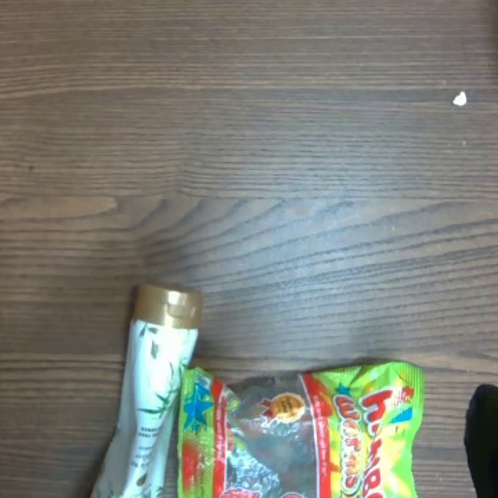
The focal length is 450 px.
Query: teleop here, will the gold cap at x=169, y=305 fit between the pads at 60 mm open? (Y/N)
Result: Y
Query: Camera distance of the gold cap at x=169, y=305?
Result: I'd say 30.3 cm.
